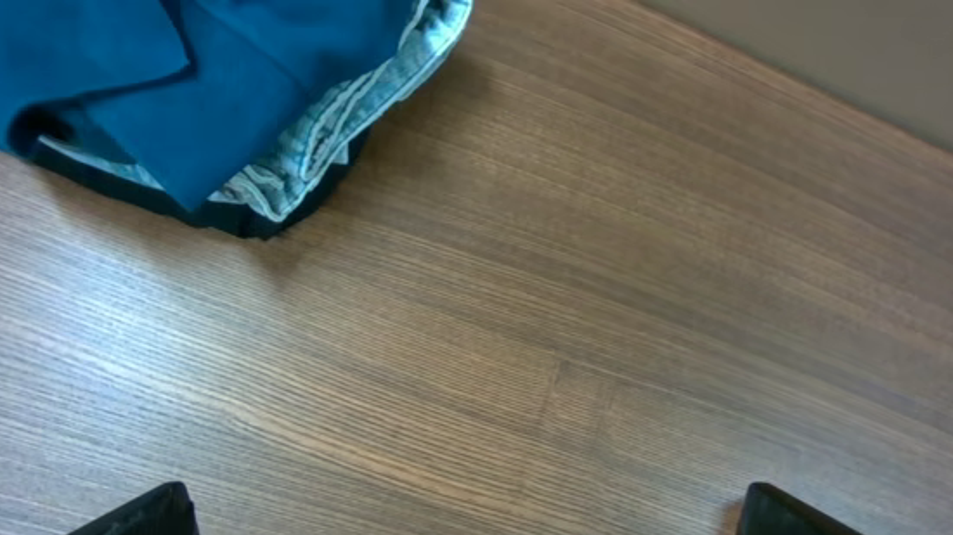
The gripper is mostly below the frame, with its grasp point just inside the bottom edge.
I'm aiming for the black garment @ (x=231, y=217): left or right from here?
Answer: left
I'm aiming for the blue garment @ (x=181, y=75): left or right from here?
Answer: left
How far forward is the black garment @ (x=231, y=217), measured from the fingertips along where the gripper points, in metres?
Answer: 0.210m
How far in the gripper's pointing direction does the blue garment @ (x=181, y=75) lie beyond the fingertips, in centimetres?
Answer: 17.5cm
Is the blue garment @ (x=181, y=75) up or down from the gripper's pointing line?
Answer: up
